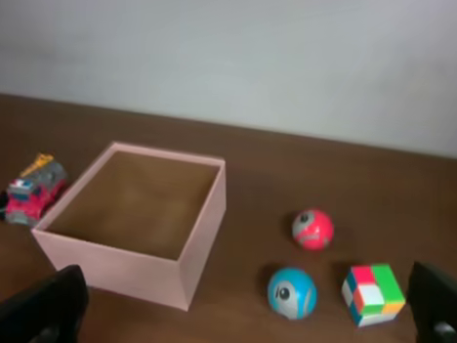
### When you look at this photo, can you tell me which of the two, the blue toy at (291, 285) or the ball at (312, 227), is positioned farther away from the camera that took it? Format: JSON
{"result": "ball"}

